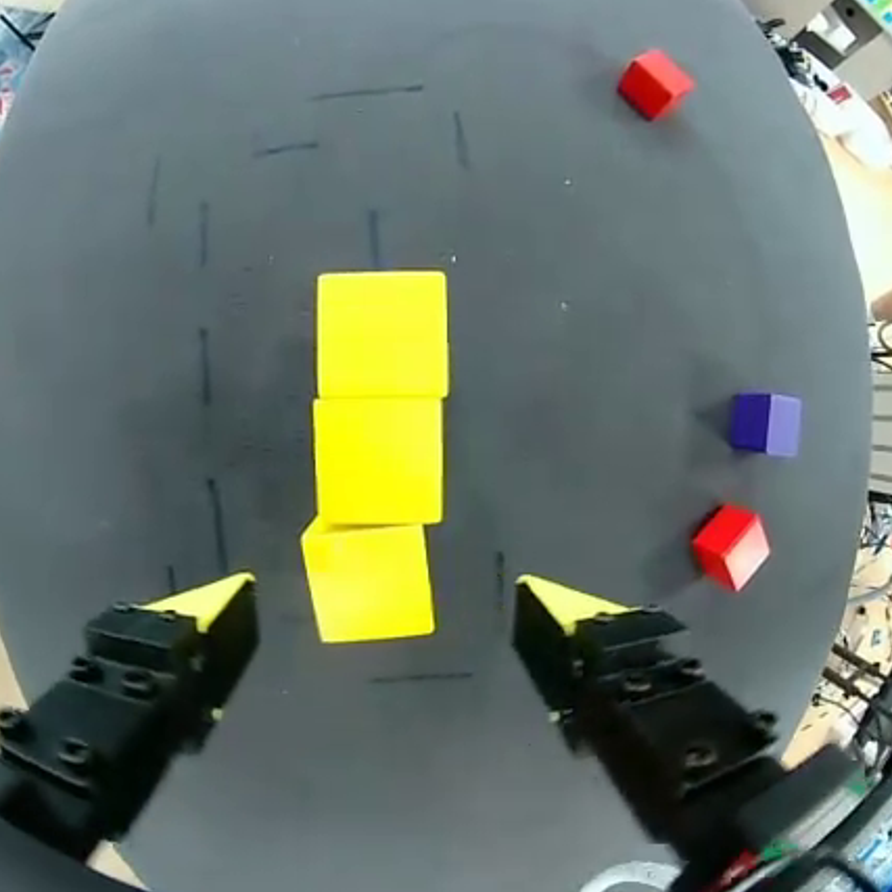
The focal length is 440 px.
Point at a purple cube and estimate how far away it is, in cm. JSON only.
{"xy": [755, 418], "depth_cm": 16.4}
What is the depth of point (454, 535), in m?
0.191
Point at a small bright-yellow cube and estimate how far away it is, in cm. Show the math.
Location: (374, 446)
Endpoints: (316, 461), (441, 461)
Apparent size = 441 - 316 = 125 px
Physical size ~ 2.9 cm
Distance = focal length * physical size / apparent size = 440 * 2.9 / 125 = 10.2 cm
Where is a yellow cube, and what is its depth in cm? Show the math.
Location: (379, 320)
Endpoints: (318, 335), (445, 335)
Apparent size = 445 - 318 = 127 px
Physical size ~ 3.0 cm
Distance = focal length * physical size / apparent size = 440 * 3.0 / 127 = 10.4 cm
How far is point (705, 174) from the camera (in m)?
0.179
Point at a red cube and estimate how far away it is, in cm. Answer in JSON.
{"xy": [659, 95], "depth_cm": 15.6}
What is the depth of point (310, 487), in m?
0.193
